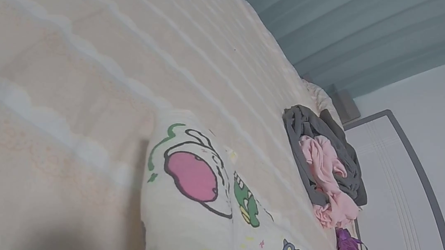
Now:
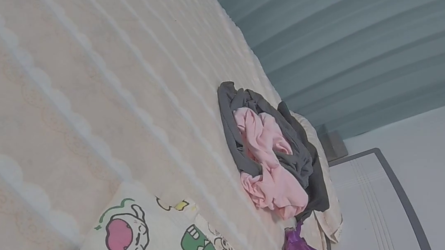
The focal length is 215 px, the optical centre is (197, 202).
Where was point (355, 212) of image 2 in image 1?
[375, 178]
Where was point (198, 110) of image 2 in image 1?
[288, 168]
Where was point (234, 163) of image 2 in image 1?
[308, 198]
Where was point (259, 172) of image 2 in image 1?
[327, 201]
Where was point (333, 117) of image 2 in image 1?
[343, 76]
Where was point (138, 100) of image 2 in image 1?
[271, 203]
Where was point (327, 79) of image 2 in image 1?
[336, 41]
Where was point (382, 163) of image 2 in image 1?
[395, 126]
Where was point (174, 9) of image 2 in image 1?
[225, 29]
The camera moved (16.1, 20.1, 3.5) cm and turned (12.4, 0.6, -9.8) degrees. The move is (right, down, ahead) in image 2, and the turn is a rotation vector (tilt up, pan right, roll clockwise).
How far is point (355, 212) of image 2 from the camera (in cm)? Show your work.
In image 1: (375, 178)
Lens distortion: too large to triangulate
Estimated depth ≈ 93.7 cm
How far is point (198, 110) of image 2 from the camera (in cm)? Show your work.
In image 1: (288, 168)
Lens distortion: too large to triangulate
Estimated depth ≈ 34.0 cm
